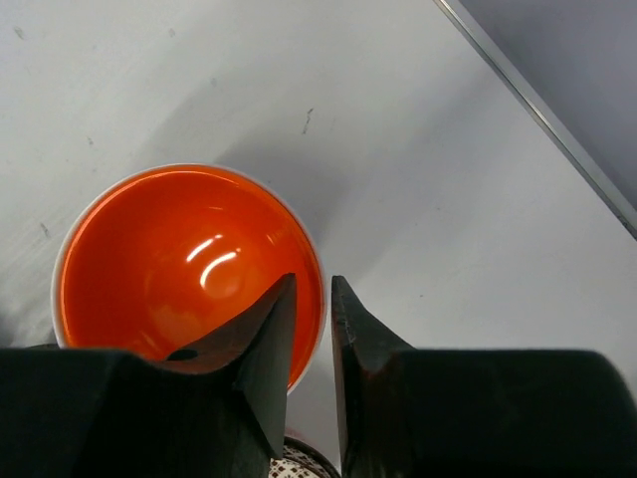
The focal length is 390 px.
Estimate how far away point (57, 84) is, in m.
0.240
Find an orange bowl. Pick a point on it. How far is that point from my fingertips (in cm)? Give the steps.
Where the fingertips would meet: pixel (312, 285), depth ≈ 14.9 cm
Orange bowl: pixel (180, 246), depth ≈ 19.6 cm
Ahead = object depth − fingertip depth = 19.6 − 14.9 = 4.7 cm
Right of the fingertips ≈ -6.8 cm
Down from the fingertips ≈ -1.4 cm
Total distance = √(ahead² + right² + down²) = √(4.7² + (-6.8)² + (-1.4)²) = 8.4 cm
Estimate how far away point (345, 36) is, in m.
0.259
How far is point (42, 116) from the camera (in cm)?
24.0
